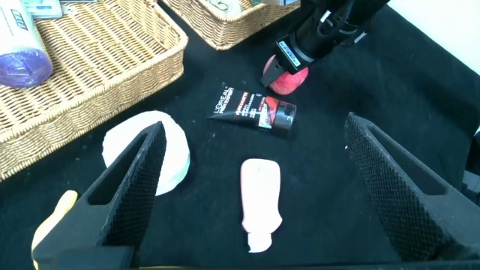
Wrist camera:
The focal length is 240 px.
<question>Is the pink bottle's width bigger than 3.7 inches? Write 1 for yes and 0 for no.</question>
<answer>0</answer>
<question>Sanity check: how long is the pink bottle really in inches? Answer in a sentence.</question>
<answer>The estimate for the length of the pink bottle is 4.5 inches.</answer>
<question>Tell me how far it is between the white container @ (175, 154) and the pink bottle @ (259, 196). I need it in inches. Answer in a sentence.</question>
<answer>The white container and the pink bottle sit about 4.7 inches from each other.</answer>
